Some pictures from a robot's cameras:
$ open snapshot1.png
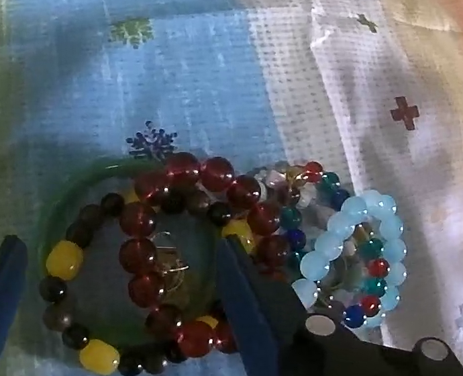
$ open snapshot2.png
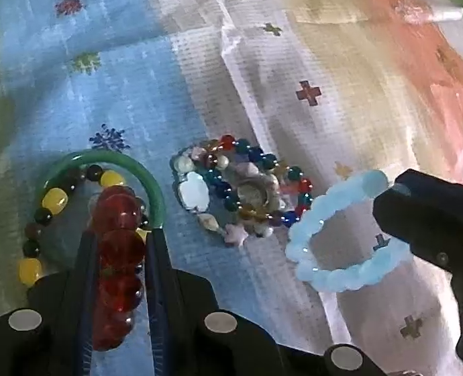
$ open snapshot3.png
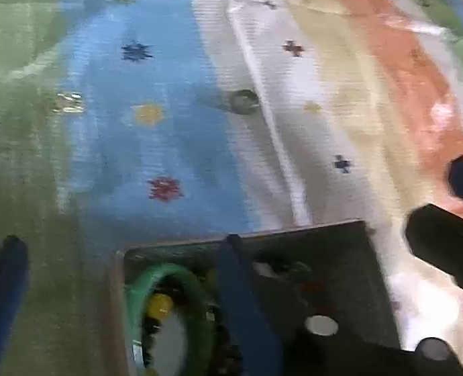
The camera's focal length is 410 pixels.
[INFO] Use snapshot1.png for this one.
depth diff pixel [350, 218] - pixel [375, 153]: -3.1 centimeters
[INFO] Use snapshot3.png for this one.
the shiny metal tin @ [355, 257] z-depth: 22.7 centimeters
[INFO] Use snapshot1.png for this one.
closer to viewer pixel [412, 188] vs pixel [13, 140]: Pixel [13, 140]
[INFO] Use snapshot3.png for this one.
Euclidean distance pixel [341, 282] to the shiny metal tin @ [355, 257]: 2.0 centimeters
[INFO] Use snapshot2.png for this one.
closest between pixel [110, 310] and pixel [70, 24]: Pixel [110, 310]
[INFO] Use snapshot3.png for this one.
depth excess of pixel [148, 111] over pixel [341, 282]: 4.2 centimeters
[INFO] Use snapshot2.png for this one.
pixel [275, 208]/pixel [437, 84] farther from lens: Pixel [437, 84]
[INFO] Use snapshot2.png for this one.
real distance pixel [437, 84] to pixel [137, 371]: 33.2 centimeters
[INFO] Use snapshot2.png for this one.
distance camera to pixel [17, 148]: 21.2 centimeters
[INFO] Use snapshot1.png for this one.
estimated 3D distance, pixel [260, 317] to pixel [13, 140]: 12.0 centimeters
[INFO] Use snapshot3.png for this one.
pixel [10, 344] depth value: 18.2 centimeters
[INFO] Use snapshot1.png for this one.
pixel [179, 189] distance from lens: 15.2 centimeters
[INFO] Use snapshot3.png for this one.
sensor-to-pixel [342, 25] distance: 40.2 centimeters
